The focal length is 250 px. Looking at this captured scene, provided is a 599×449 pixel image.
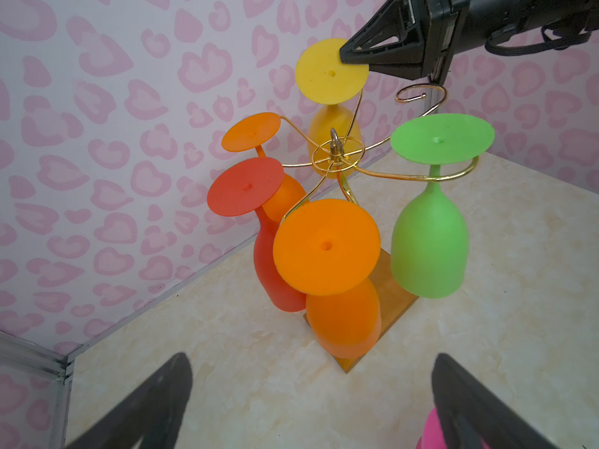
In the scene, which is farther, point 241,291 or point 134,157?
point 241,291

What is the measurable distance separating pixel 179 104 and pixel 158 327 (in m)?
0.45

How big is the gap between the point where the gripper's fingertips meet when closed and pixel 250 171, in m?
0.19

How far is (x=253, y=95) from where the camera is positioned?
0.54 m

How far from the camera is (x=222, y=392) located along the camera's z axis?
0.45 metres

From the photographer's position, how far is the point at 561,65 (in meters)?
0.51

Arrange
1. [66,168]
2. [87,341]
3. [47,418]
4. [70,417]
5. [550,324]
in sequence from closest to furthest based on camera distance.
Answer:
[550,324]
[66,168]
[70,417]
[47,418]
[87,341]

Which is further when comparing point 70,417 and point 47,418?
point 47,418

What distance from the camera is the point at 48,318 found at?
55.8cm

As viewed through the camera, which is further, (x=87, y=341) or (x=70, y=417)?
(x=87, y=341)

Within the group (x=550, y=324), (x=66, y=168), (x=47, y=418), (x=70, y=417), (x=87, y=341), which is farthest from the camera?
(x=87, y=341)

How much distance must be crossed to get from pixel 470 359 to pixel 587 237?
12.94 inches

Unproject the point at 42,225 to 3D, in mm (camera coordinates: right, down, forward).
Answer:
(-465, 2, 471)

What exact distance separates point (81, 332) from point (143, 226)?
0.29 meters

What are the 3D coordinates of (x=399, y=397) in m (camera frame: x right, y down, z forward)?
(0.152, 0.246, 0.377)

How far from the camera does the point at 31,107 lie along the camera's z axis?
394 mm

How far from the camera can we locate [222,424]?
41.9cm

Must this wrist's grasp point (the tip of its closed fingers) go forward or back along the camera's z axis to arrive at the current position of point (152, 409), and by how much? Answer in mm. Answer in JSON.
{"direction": "back", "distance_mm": 20}

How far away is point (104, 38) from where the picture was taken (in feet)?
1.30

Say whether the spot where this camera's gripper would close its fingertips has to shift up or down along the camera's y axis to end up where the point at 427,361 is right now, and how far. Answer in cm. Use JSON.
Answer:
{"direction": "down", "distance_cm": 15.5}

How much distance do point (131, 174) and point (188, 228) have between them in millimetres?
160

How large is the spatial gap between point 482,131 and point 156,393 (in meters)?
0.25

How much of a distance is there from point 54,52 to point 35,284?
40.3 cm

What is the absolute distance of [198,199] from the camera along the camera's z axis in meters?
0.59

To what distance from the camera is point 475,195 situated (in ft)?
1.90

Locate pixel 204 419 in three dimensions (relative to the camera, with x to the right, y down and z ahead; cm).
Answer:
(-15.9, 30.9, 43.2)

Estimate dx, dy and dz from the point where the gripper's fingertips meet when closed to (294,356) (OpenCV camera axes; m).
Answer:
(-0.011, 0.173, 0.363)
